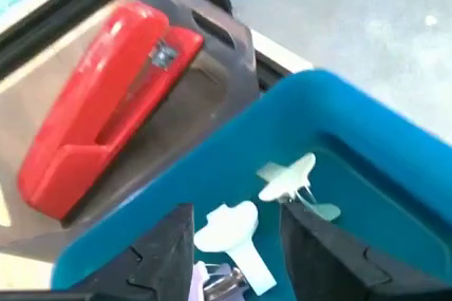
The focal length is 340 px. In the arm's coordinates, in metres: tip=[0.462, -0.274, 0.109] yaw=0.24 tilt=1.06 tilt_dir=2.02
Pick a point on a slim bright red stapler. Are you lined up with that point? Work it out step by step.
Slim bright red stapler: pixel (140, 52)
Where the gripper would land if lowered straight down: (295, 300)
Gap right in the image: about -0.072 m
Gap up in the image: about 0.153 m
Image right, in the arm's axes = (cos(yaw), sin(yaw)) = (cos(0.24), sin(0.24)) = (0.971, 0.238)
Image up, in the arm's axes = (-sin(yaw), cos(yaw)) = (-0.238, 0.971)
Move = gap right * image right + gap up * image up = -0.072 * (0.971, 0.238) + 0.153 * (-0.238, 0.971) = (-0.106, 0.131) m
Target = tip + move = (0.462, -0.274) + (-0.106, 0.131) = (0.356, -0.143) m
Length of the move = sqrt((-0.106)^2 + 0.131^2) = 0.169 m
Lined up (within 0.02 m)? 0.169 >= 0.02, so no
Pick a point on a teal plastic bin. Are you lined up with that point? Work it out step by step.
Teal plastic bin: pixel (431, 208)
Where the gripper would land if lowered straight down: (295, 300)
Gap right in the image: about 0.078 m
Gap up in the image: about 0.034 m
Image right, in the arm's axes = (cos(yaw), sin(yaw)) = (cos(0.24), sin(0.24)) = (0.971, 0.238)
Image up, in the arm's axes = (-sin(yaw), cos(yaw)) = (-0.238, 0.971)
Move = gap right * image right + gap up * image up = 0.078 * (0.971, 0.238) + 0.034 * (-0.238, 0.971) = (0.068, 0.052) m
Target = tip + move = (0.462, -0.274) + (0.068, 0.052) = (0.530, -0.222) m
Length of the move = sqrt(0.068^2 + 0.052^2) = 0.086 m
Lined up (within 0.02 m)? 0.086 >= 0.02, so no
